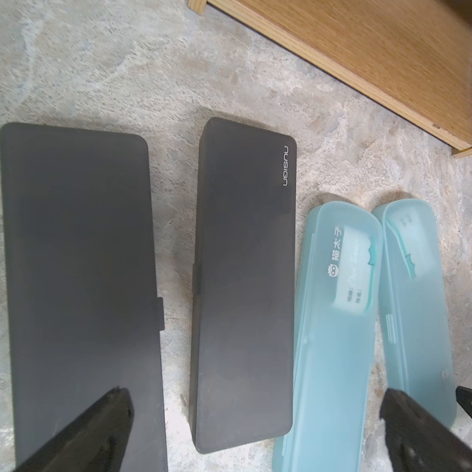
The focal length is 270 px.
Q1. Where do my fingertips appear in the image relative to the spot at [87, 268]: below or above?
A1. below

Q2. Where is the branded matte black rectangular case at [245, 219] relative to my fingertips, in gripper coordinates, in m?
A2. left 0.009 meters, then up 0.020 meters, then forward 0.106 meters

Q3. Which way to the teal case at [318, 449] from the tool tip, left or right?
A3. right

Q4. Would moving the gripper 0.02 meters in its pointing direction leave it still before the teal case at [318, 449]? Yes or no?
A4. yes

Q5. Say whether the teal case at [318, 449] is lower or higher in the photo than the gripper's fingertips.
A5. lower

